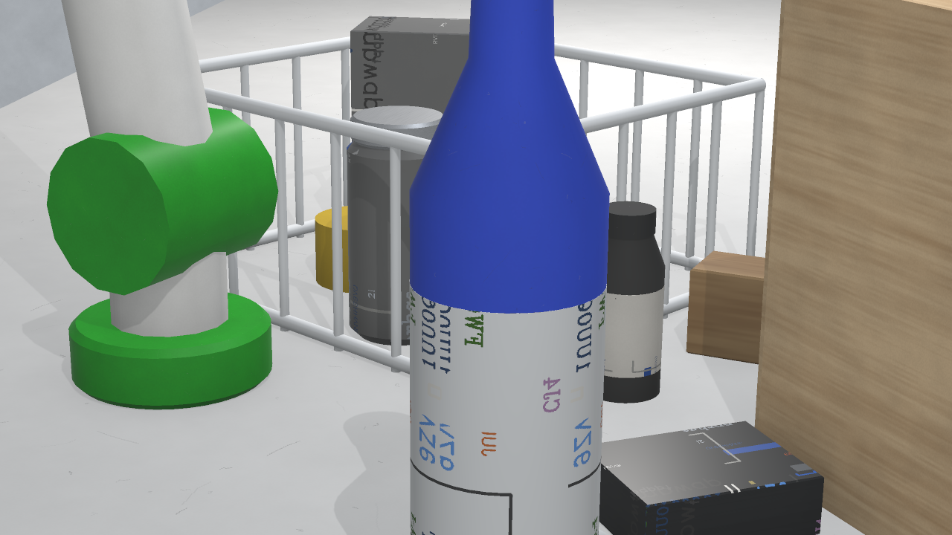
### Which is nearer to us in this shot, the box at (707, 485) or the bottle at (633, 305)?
The box is closest.

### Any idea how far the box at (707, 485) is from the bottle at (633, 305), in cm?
The distance is about 17.5 centimetres.

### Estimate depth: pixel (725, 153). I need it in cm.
The camera is 150.1 centimetres from pixel (725, 153).

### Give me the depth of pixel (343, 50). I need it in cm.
Its depth is about 123.0 centimetres.

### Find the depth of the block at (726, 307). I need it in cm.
Close to 99.3 centimetres.

